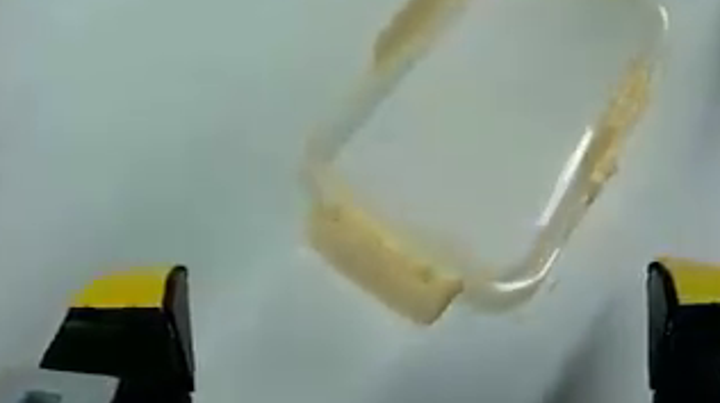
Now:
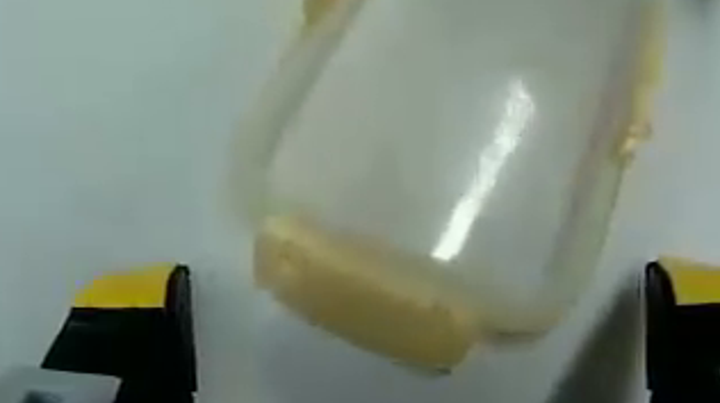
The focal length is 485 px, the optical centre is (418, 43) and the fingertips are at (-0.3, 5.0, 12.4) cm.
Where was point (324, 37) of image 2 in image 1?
[386, 78]
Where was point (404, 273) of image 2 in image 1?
[413, 238]
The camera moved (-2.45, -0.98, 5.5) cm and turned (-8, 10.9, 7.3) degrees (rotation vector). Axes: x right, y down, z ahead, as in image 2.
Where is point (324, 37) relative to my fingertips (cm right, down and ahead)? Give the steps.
Match in image 1: (386, 78)
Lens distortion: small
Without the rotation = (386, 78) rotated by (8, -10.9, -7.3) degrees = (292, 20)
Parallax in x = 292 - 324 = -32 px
Pixels from centre = 292 - 418 = -126 px
Depth = (focal length · move right - pixels from centre · move ahead) / parallax = (485 · (-2.45) - (-126) · 5.5) / (-32) = (-1188.25 - (-693)) / (-32) = -495.25 / (-32) = 15.5 cm
Right of the camera = (x - centre x) · depth / focal length = (324 - 418) · 15.5 / 485 = -3.0 cm
Down from the camera = (y - centre y) · depth / focal length = (37 - 43) · 15.5 / 485 = -0.2 cm
Offset = (right, down, depth) - fingertips = (-3.0, -0.2, 15.5) - (-0.3, 5.0, 12.4) = (-2.7, -5.2, 3.1) cm
Between the fingers? no
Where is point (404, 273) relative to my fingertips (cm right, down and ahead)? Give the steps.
Match in image 1: (413, 238)
Lens distortion: large, but it has little effect on this depth
Without the rotation = (413, 238) rotated by (8, -10.9, -7.3) degrees = (342, 170)
Parallax in y = 170 - 273 = -103 px
Pixels from centre = 170 - 43 = 127 px
Depth = (focal length · move down - pixels from centre · move ahead) / parallax = (485 · (-0.98) - 127 · 5.5) / (-103) = (-475.3 - 698.5) / (-103) = -1173.8 / (-103) = 11.4 cm
Right of the camera ≈ -0.3 cm
Down from the camera ≈ 5.9 cm
Offset = (right, down, depth) - fingertips = (-0.3, 5.9, 11.4) - (-0.3, 5.0, 12.4) = (0.0, 0.9, -1.0) cm
Between the fingers? yes
